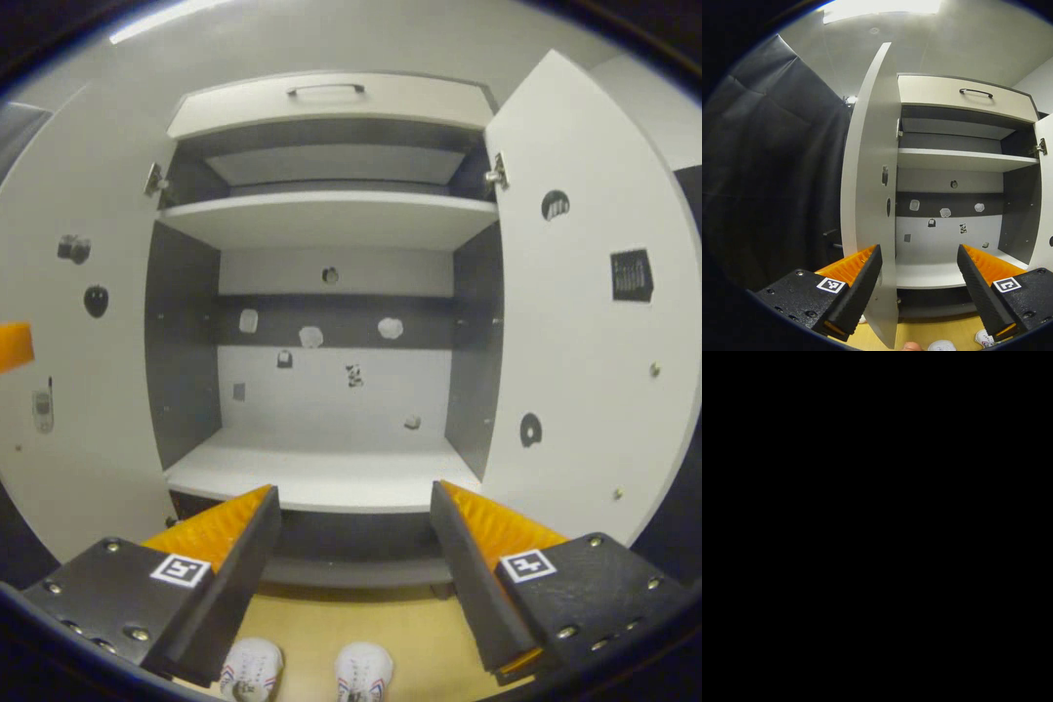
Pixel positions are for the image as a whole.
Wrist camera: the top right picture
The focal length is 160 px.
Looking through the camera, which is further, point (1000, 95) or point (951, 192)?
point (951, 192)

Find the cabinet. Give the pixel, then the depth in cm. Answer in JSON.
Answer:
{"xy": [959, 161], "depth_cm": 43.1}

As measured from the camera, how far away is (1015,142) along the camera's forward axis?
42.6 cm

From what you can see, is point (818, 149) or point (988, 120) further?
point (818, 149)

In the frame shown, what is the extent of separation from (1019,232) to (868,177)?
61.0 cm

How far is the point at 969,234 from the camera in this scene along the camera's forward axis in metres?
0.54

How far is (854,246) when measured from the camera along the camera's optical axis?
122 millimetres

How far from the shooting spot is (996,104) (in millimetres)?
335

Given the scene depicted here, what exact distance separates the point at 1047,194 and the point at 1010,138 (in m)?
0.34

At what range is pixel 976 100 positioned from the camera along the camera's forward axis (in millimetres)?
354

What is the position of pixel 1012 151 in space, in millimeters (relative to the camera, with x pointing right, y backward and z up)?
(540, -454, 122)

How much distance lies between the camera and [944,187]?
59.3cm

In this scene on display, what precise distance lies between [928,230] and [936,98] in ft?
1.87

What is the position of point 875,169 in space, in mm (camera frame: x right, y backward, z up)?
(-3, -187, 8)

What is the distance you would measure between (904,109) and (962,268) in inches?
18.67

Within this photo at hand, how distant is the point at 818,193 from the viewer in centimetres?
74.5

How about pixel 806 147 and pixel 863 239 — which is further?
pixel 806 147

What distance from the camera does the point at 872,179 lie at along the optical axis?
0.574ft
